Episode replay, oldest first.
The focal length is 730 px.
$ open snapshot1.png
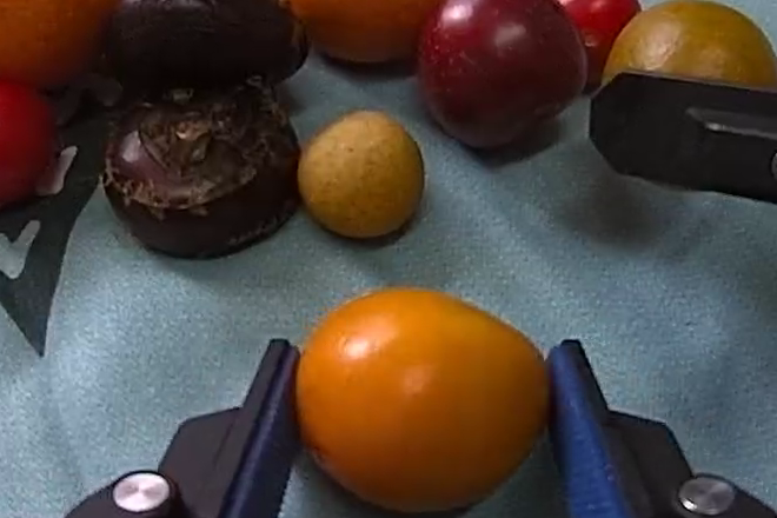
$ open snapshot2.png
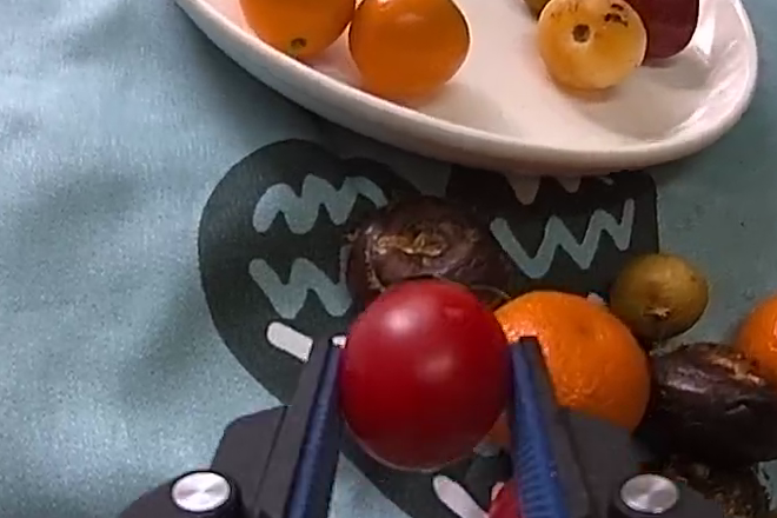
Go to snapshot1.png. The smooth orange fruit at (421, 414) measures 39 mm across.
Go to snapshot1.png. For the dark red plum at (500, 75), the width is 39 mm.
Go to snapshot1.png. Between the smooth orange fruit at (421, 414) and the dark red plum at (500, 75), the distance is 79 mm.
